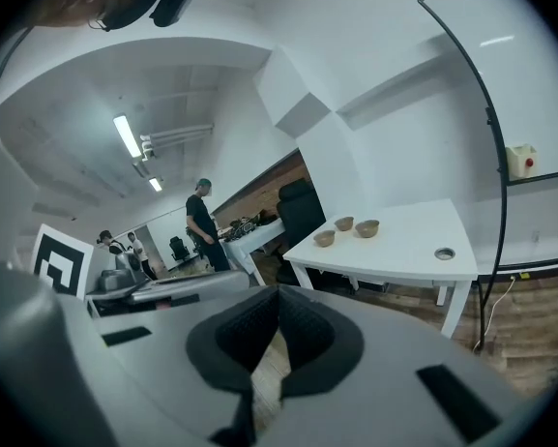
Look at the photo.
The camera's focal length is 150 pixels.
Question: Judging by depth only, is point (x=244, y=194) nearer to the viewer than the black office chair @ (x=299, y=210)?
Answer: no

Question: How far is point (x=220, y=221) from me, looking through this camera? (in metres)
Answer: Depth: 5.02 metres.

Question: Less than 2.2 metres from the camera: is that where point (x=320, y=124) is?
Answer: yes

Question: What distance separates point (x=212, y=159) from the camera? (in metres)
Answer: Somewhere near 2.89 metres.

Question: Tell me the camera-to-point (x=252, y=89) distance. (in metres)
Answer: Depth: 1.24 metres.

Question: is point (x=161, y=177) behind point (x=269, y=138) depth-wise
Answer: yes

